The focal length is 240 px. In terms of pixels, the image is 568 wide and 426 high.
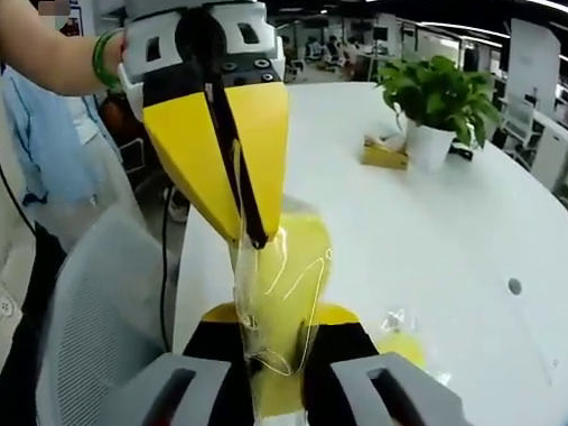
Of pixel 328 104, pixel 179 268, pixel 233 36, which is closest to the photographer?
pixel 233 36

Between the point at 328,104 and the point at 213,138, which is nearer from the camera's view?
the point at 213,138

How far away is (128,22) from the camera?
7.3 cm

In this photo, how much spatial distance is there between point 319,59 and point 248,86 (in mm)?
5927

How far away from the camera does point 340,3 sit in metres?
3.770

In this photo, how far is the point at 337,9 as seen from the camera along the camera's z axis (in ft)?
12.781

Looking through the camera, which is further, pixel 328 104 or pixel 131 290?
pixel 328 104

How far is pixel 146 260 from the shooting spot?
333 millimetres

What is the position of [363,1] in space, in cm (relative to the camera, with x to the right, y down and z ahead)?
(186.3, -475.9, 354.2)

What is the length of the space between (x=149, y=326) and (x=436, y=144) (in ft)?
2.443

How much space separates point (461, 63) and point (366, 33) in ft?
7.914

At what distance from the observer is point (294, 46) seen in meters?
4.658

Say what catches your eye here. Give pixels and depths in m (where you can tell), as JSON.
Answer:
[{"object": "green bracelet", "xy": [100, 59]}, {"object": "white table", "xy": [458, 233], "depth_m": 0.400}, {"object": "potted plant", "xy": [437, 99], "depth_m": 0.417}, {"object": "clear plastic bag", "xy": [279, 278]}, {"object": "yellow tissue box", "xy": [382, 153], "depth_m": 0.577}]

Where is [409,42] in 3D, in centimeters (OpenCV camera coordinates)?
(294.0, -386.4, 382.0)

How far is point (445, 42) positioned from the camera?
133.88 inches

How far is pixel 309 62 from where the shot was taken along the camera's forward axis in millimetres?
4806

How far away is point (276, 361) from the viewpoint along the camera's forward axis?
0.073 metres

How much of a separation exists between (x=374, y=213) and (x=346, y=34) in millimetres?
5740
